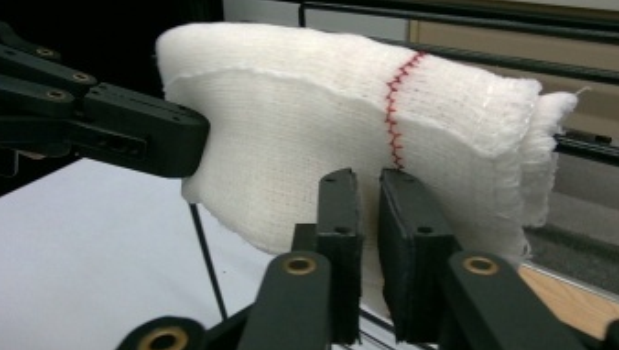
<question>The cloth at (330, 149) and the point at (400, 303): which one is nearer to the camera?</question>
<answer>the point at (400, 303)</answer>
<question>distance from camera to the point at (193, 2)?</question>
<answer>1.409 meters</answer>
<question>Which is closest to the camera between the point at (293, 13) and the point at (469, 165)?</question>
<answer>the point at (469, 165)</answer>
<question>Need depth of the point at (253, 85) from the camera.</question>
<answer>0.135 meters</answer>
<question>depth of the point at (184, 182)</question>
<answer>0.160 meters</answer>
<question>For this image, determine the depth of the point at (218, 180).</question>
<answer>0.150 meters</answer>
